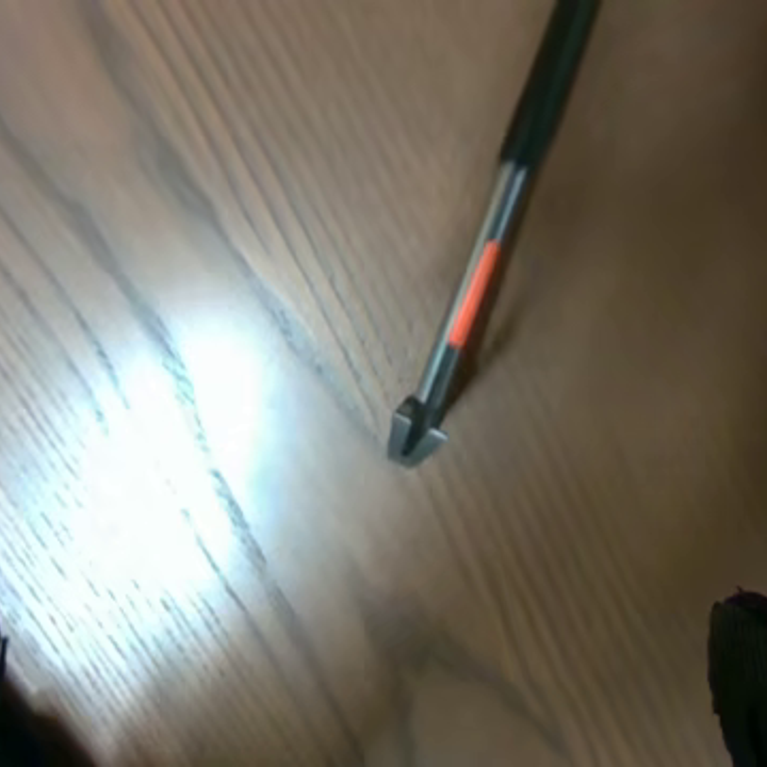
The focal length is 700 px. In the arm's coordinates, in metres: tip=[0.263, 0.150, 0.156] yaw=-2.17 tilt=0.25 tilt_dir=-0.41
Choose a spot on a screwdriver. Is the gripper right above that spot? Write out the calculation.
Screwdriver: at (418, 437)
Where the gripper would land: (389, 379)
Error right in the image ≈ 0.011 m
Error up in the image ≈ -0.017 m
Image right, in the arm's axes = (cos(yaw), sin(yaw)) = (cos(-2.17), sin(-2.17)) = (-0.564, -0.826)
Image up, in the arm's axes = (-sin(yaw), cos(yaw)) = (0.826, -0.564)
Move = error right × image right + error up × image up = 0.011 × (-0.564, -0.826) + (-0.017) × (0.826, -0.564) = (-0.020, 0.001) m
Target = tip + move = (0.263, 0.150) + (-0.020, 0.001) = (0.243, 0.151) m
Distance to move = √((-0.020)² + 0.001²) = 0.02002 m
Lined up (within 0.02 m)? 0.02002 ≥ 0.02, so no
